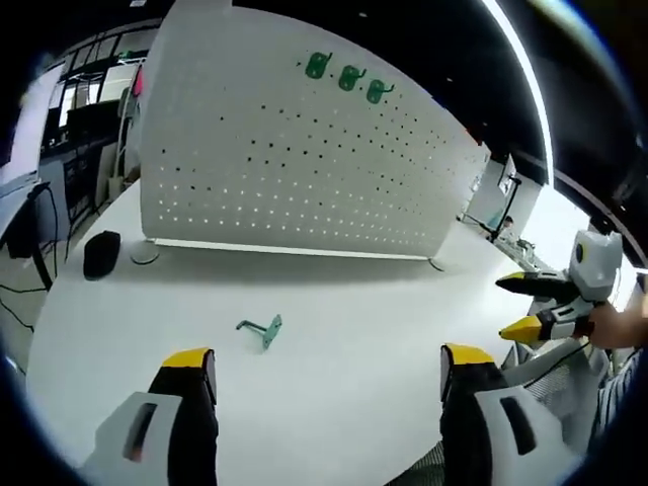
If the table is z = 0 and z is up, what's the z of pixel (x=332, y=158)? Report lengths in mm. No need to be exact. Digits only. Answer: 182
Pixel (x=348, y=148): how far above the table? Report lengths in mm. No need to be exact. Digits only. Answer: 205
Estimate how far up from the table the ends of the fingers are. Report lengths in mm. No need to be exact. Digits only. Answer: 107
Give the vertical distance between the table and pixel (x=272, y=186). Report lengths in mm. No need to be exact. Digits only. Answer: 119
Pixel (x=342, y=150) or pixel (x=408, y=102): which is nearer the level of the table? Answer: pixel (x=342, y=150)
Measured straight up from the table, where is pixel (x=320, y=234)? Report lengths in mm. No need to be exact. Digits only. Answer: 45
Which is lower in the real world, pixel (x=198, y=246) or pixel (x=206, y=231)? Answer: pixel (x=198, y=246)
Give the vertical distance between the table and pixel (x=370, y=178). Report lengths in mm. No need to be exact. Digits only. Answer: 168
